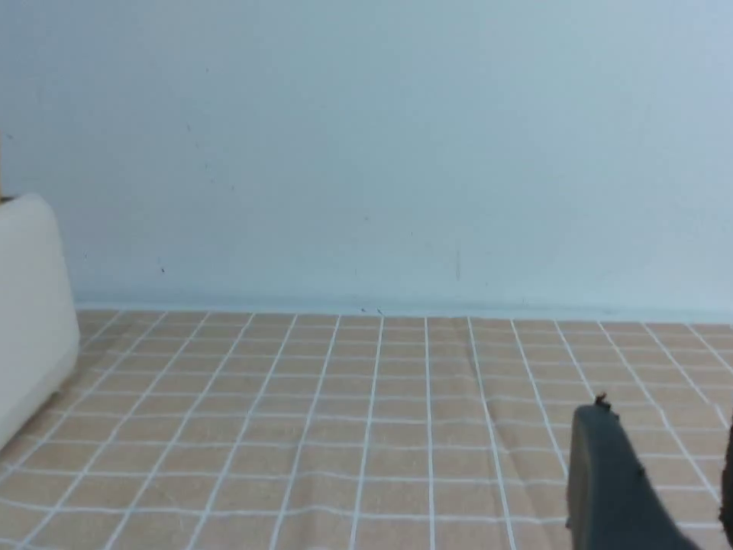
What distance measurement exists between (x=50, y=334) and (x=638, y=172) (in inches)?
23.50

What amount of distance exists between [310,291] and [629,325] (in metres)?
0.37

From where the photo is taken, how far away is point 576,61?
0.70m

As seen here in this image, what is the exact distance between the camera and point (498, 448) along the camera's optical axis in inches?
20.56

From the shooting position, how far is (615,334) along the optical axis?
2.416 ft

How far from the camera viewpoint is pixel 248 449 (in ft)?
1.73

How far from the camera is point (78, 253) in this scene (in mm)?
837

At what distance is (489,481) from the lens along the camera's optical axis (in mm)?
480

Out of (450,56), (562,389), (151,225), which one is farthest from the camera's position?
(151,225)

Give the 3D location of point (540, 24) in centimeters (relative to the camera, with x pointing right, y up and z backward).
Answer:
(17.4, 25.1, -69.3)

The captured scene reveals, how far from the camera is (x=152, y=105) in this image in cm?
76.2

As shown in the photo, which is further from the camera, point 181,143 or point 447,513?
point 181,143

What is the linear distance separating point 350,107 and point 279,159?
0.326ft

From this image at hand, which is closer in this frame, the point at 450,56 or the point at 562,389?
the point at 562,389

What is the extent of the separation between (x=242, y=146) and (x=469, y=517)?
48.7cm

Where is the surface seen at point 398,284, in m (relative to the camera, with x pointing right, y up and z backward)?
(0.038, -0.011, -0.817)

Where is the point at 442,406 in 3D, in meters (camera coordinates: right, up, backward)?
(0.065, -0.113, -0.586)

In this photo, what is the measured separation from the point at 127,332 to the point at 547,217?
475mm

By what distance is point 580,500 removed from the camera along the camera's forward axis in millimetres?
87

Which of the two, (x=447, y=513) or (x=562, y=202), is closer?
(x=447, y=513)

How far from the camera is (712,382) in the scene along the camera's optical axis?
62.2cm

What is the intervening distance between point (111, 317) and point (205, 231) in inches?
5.56

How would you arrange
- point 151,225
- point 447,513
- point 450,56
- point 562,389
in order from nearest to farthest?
point 447,513
point 562,389
point 450,56
point 151,225
